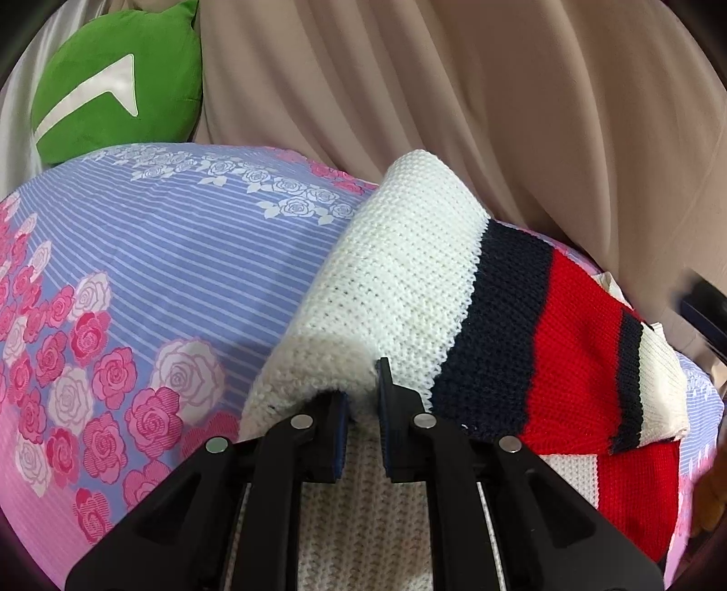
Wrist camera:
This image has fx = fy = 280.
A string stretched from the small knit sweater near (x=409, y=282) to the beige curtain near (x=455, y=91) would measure 219 millimeters.
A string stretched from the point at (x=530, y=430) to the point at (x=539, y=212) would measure 276 millimeters.
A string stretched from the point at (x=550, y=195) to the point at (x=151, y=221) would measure 367 millimeters.
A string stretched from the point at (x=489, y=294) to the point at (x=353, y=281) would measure 71 millimeters.
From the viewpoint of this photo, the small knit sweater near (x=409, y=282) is 121 millimeters away.
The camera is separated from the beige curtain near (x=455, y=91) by 206 millimeters.
